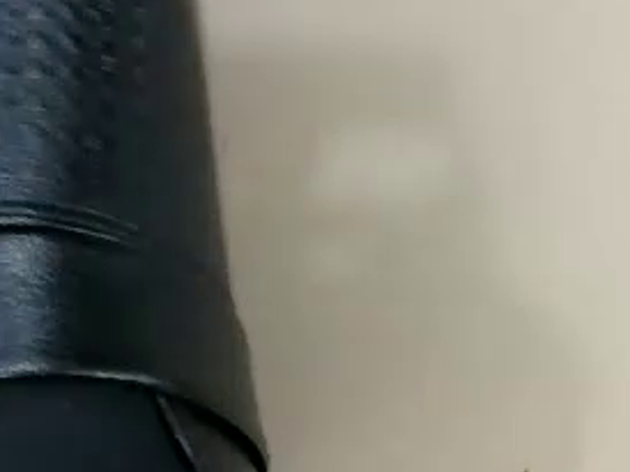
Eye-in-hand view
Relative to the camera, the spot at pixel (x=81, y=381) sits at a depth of 11.0 centimetres.
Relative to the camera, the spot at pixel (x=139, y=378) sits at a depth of 11.4 centimetres.
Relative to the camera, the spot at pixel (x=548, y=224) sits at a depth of 20.0 centimetres.
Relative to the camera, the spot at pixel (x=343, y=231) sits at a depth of 19.4 centimetres.
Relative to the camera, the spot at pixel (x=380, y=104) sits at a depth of 19.2 centimetres.
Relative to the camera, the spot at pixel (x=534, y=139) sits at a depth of 19.7 centimetres.
